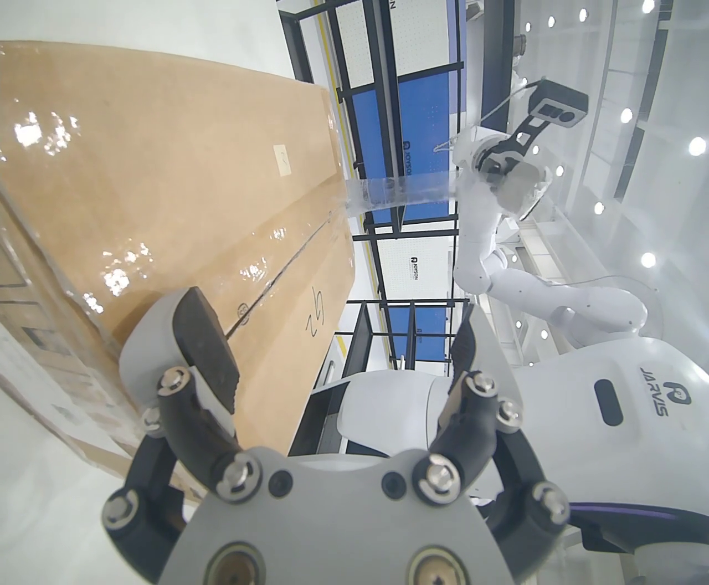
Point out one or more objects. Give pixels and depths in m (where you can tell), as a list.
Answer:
- clear tape strip (400, 191)
- small pale label (283, 161): 0.189 m

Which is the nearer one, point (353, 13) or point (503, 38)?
point (503, 38)

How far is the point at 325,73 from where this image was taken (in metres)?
2.318

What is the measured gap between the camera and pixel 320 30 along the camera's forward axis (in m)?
2.175

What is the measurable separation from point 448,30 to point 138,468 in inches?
123.95

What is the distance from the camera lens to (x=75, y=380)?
3.99 inches

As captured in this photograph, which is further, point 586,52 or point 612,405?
point 586,52

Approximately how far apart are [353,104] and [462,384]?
318.5cm

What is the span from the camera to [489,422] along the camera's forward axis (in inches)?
2.75

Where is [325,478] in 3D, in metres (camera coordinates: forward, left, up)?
(0.057, 0.003, -0.039)

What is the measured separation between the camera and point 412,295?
153.32 inches

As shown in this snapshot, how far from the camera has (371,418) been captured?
0.534 meters

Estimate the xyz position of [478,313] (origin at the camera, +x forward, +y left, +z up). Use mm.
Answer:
(109, -58, -7)

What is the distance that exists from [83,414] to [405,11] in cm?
314.2

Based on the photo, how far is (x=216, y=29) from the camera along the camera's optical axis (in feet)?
1.059

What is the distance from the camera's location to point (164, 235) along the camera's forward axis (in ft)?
0.338

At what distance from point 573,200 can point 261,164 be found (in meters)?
5.524

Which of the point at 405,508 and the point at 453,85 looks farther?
the point at 453,85
